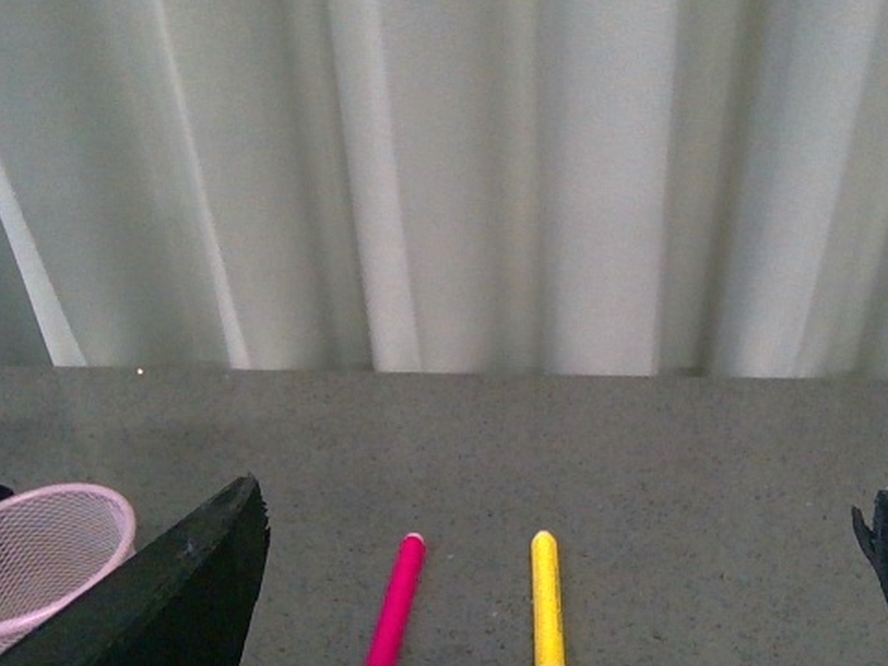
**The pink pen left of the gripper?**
Yes.

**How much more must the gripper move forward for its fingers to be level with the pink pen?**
Around 22.4 centimetres.

